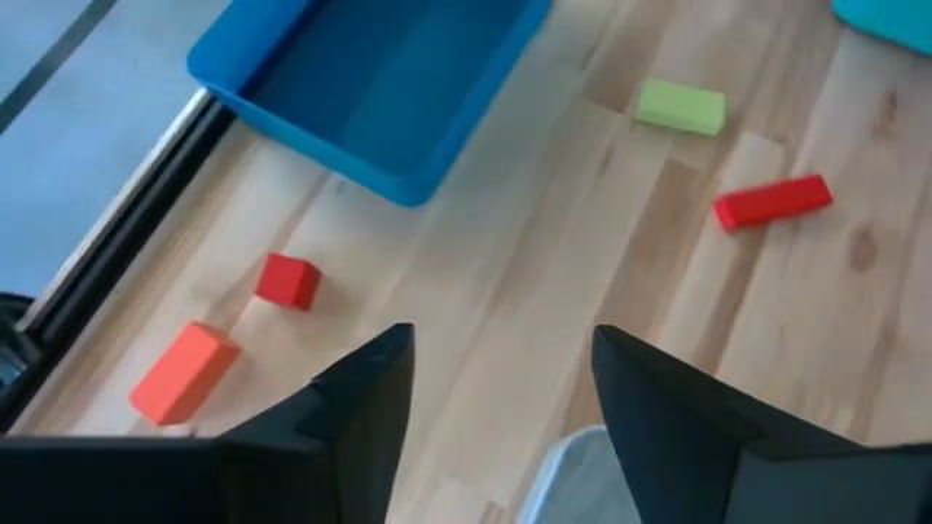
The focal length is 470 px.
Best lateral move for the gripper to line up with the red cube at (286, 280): left.
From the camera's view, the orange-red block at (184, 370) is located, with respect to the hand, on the left.
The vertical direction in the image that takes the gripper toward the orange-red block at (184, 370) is down.
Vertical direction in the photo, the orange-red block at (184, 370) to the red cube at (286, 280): up.
